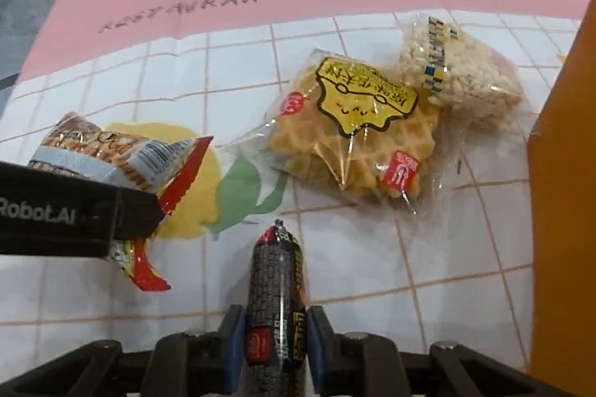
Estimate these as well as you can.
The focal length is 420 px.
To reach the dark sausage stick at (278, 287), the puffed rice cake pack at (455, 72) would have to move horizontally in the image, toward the left.
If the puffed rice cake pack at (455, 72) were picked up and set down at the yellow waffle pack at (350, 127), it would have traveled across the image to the left.
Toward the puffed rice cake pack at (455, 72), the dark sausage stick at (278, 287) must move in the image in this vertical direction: up.
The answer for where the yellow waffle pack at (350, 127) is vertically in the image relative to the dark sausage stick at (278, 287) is up.
